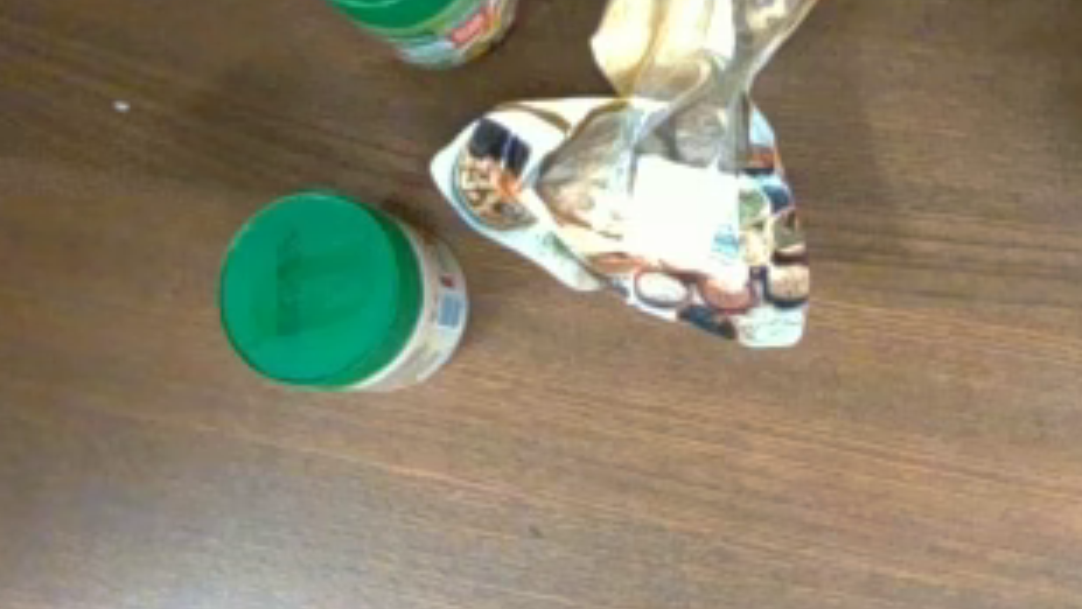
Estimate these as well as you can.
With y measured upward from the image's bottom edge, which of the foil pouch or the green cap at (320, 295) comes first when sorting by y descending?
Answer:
the foil pouch
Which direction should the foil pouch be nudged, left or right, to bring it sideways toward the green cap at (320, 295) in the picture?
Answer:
left
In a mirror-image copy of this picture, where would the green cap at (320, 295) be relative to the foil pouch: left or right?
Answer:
right
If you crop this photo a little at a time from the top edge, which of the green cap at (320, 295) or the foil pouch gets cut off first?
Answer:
the foil pouch
